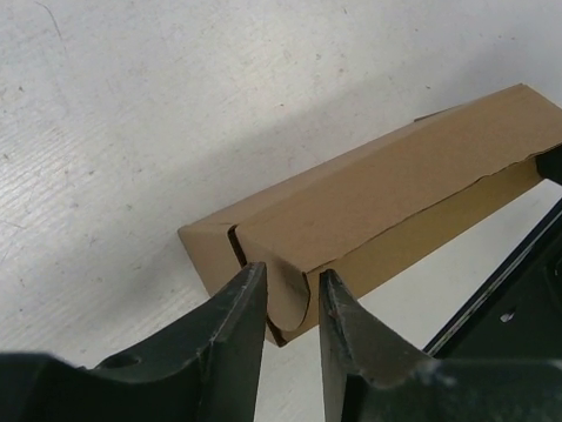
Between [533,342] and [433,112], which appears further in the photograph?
[533,342]

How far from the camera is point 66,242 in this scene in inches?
9.13

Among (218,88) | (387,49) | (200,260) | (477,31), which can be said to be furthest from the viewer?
(477,31)

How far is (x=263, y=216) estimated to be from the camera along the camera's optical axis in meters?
0.17

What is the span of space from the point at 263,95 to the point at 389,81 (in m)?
0.09

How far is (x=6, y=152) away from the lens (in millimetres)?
223

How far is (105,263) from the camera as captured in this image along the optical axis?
0.783 feet

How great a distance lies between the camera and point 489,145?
19.5 cm

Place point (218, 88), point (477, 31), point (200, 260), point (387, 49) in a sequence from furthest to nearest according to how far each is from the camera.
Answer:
point (477, 31), point (387, 49), point (218, 88), point (200, 260)

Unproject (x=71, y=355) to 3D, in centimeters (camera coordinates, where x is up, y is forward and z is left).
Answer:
(-7.2, 23.1, 10.4)

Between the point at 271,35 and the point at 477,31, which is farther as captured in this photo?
the point at 477,31

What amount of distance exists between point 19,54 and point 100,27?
4.0 centimetres

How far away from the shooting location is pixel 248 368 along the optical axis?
12.4 cm

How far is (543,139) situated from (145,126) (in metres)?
0.20

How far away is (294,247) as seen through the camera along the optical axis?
0.15 metres

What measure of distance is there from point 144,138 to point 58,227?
6.2 cm

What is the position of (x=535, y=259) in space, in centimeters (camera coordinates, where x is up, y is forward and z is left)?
(-4.0, 36.7, -21.0)

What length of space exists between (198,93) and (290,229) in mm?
131

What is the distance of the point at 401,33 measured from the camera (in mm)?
314

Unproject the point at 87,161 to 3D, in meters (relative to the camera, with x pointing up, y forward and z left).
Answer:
(0.025, 0.236, 0.096)

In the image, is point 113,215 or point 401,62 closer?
point 113,215

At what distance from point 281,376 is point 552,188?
27.5 centimetres

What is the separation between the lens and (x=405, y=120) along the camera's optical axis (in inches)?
12.36
